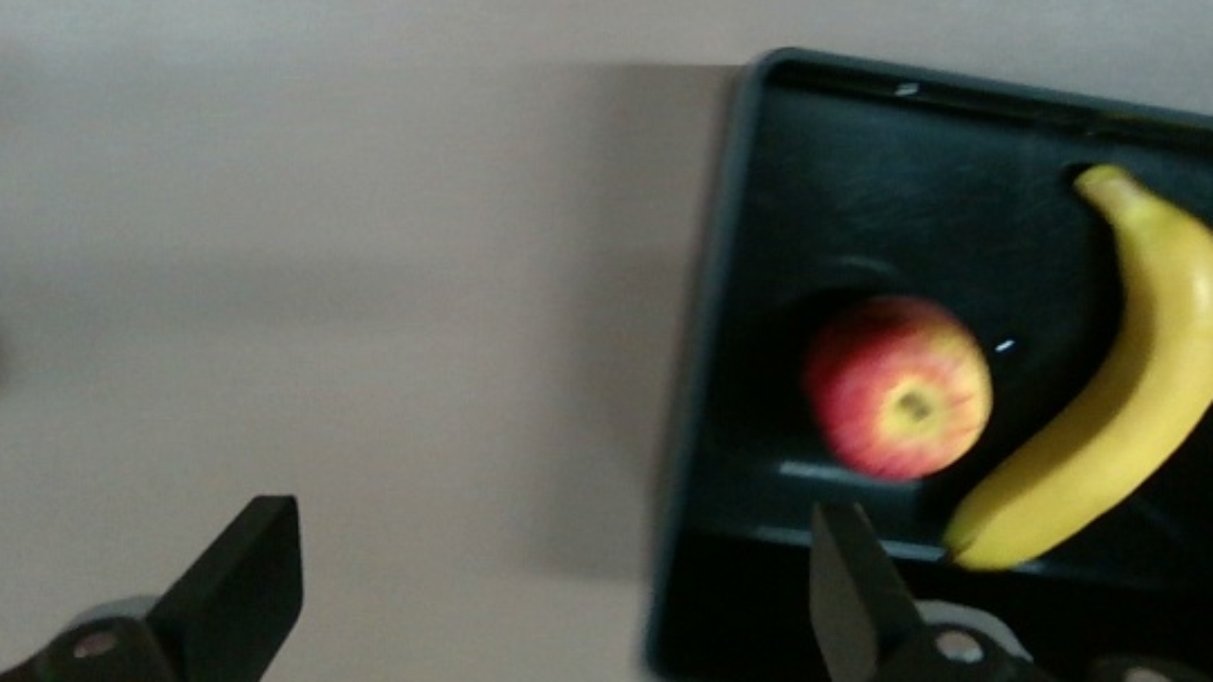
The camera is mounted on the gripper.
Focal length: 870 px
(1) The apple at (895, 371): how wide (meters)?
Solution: 0.069 m
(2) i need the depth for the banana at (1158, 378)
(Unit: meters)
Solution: 0.368 m
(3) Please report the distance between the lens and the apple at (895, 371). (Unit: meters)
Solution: 0.338 m
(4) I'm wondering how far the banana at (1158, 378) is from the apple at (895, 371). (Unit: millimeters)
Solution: 126 mm
